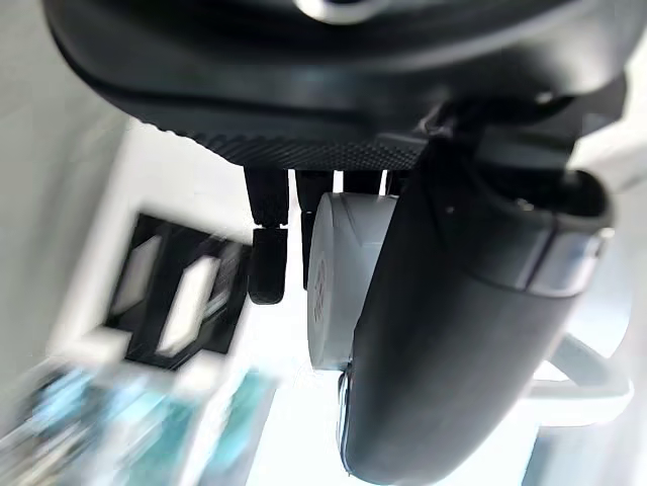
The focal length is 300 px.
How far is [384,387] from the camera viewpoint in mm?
59

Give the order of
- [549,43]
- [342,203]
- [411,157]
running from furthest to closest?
[342,203] → [411,157] → [549,43]

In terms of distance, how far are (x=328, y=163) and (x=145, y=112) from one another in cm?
4.7

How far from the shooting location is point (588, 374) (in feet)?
0.310

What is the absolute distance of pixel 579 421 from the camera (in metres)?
0.089

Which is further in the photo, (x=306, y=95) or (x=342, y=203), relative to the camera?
(x=342, y=203)

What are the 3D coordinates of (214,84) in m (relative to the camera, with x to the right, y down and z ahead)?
(-0.019, -0.026, 0.046)

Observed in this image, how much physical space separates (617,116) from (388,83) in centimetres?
3.7

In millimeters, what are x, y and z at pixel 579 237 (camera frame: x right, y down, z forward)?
(32, -3, 40)

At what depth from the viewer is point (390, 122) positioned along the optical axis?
51 mm

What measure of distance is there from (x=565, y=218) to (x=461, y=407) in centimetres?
3.6

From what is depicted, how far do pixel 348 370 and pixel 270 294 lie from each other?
0.069 m

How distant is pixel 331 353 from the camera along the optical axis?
0.086 metres

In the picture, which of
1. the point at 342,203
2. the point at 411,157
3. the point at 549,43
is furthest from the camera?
the point at 342,203

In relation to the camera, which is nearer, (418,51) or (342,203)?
(418,51)

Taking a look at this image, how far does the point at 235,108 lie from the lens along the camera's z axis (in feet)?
0.165

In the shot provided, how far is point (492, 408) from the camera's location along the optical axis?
5.5 centimetres

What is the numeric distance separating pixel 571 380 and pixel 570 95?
0.088 meters

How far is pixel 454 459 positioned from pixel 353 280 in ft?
0.155

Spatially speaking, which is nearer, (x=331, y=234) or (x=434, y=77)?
(x=434, y=77)

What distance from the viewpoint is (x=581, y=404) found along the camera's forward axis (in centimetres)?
8.6

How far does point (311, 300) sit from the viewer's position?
0.118m

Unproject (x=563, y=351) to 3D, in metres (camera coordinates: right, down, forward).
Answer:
(0.075, 0.031, 0.100)
